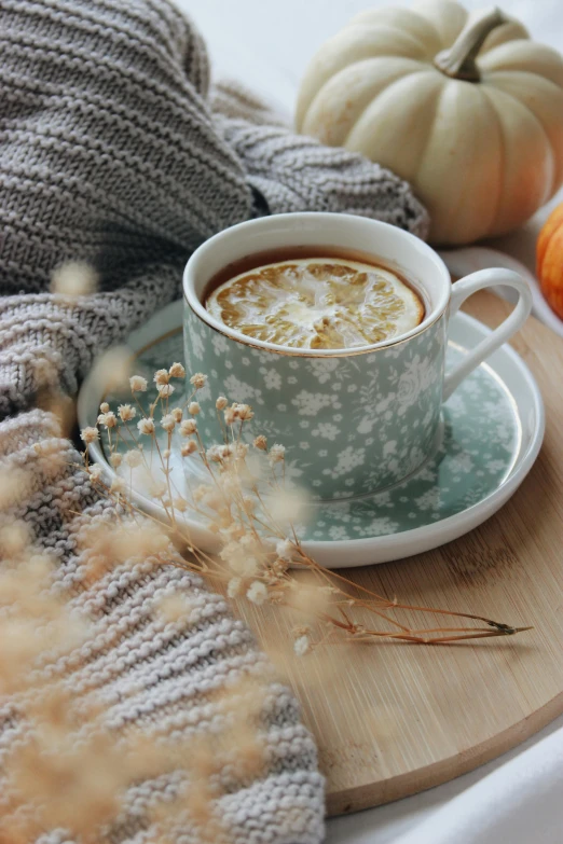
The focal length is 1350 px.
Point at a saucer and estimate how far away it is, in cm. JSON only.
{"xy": [406, 506], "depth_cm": 44.8}
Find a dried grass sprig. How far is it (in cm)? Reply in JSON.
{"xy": [253, 519], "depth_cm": 41.0}
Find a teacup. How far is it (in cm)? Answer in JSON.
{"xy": [339, 387], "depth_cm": 42.4}
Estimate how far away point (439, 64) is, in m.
0.580
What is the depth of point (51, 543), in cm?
41.5
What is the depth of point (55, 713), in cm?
38.0
